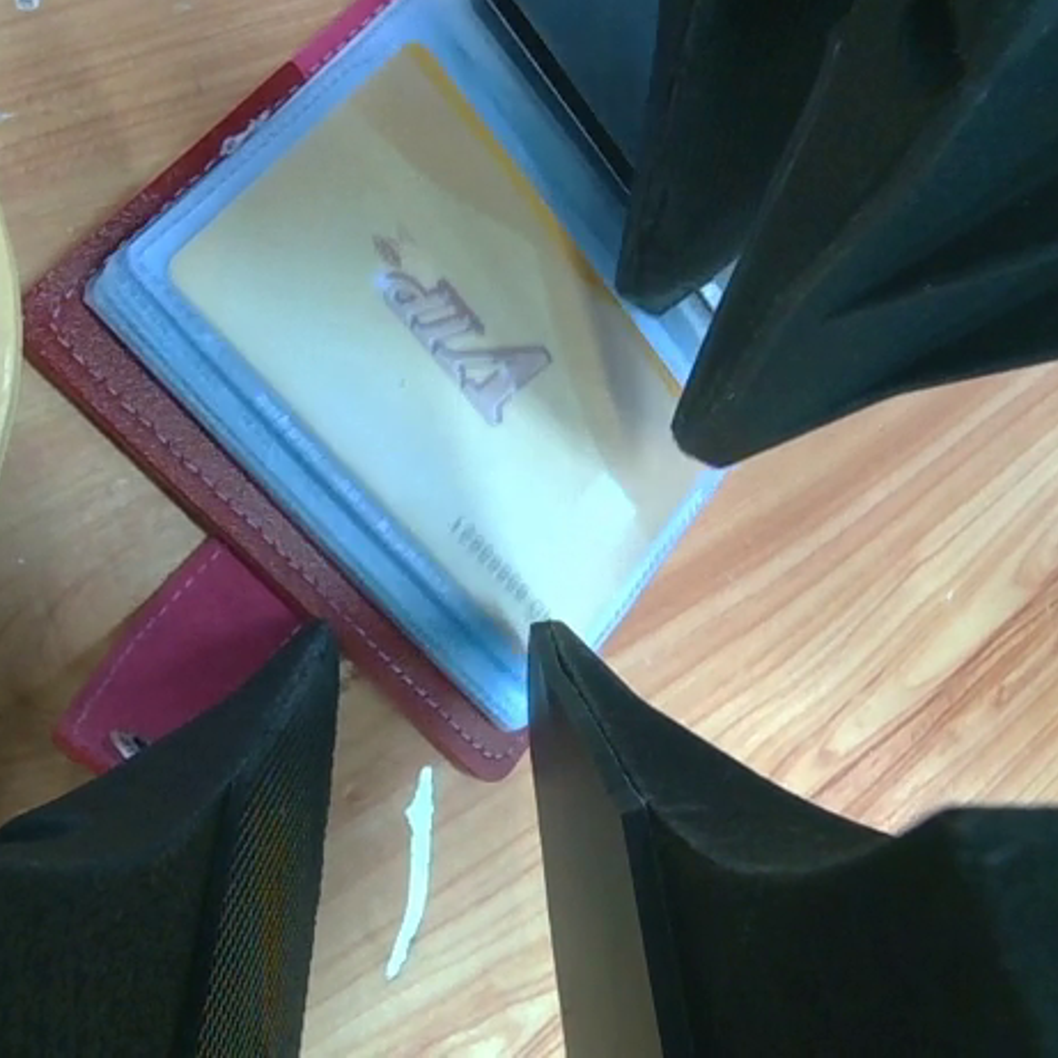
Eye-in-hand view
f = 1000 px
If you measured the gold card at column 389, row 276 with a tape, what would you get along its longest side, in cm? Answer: approximately 8.5 centimetres
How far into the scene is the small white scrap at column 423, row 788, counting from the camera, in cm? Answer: approximately 16.3 centimetres
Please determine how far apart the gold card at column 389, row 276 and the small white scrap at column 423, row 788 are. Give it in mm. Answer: approximately 82 millimetres
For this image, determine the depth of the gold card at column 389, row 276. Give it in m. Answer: approximately 0.145 metres
